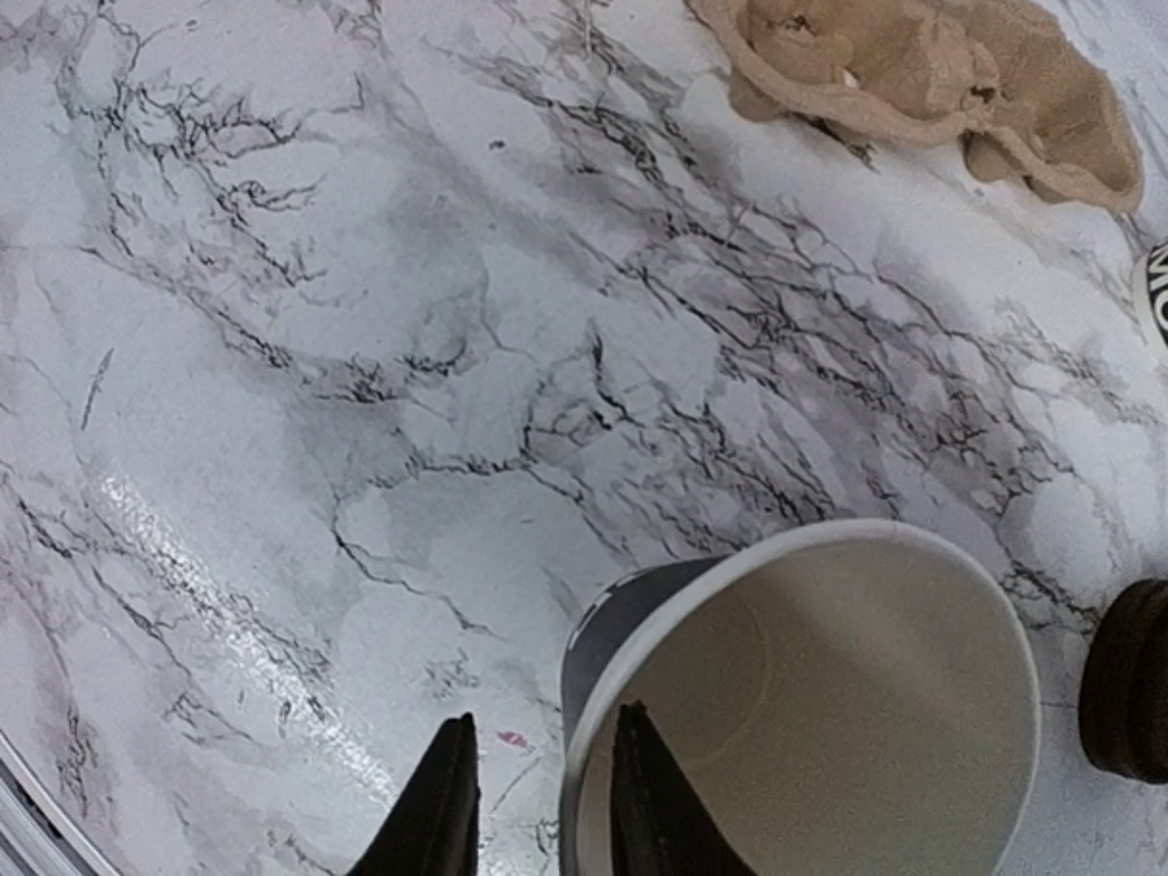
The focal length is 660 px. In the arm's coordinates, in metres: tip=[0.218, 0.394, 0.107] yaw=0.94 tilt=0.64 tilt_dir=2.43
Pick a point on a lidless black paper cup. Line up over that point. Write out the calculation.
Lidless black paper cup: pixel (842, 723)
Going straight down, the gripper lands at: (521, 646)
Offset right in the image ≈ 0.070 m
Offset up in the image ≈ -0.012 m
Image right, in the arm's axes = (cos(yaw), sin(yaw)) = (cos(0.94), sin(0.94)) = (0.590, 0.808)
Image up, in the arm's axes = (-sin(yaw), cos(yaw)) = (-0.808, 0.590)
Move = offset right × image right + offset up × image up = 0.070 × (0.590, 0.808) + (-0.012) × (-0.808, 0.590) = (0.051, 0.049) m
Target = tip + move = (0.218, 0.394) + (0.051, 0.049) = (0.269, 0.443) m
Distance to move = √(0.051² + 0.049²) = 0.071 m
Lined up to begin with (within 0.02 m)? 0.071 ≥ 0.02, so no
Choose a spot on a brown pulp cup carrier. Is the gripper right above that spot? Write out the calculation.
Brown pulp cup carrier: pixel (900, 50)
Going straight down, the gripper lands at: (521, 646)
Offset right in the image ≈ 0.143 m
Offset up in the image ≈ 0.203 m
Image right, in the arm's axes = (cos(yaw), sin(yaw)) = (cos(0.94), sin(0.94)) = (0.590, 0.808)
Image up, in the arm's axes = (-sin(yaw), cos(yaw)) = (-0.808, 0.590)
Move = offset right × image right + offset up × image up = 0.143 × (0.590, 0.808) + 0.203 × (-0.808, 0.590) = (-0.080, 0.235) m
Target = tip + move = (0.218, 0.394) + (-0.080, 0.235) = (0.138, 0.629) m
Distance to move = √((-0.080)² + 0.235²) = 0.248 m
Lined up (within 0.02 m)? 0.248 ≥ 0.02, so no
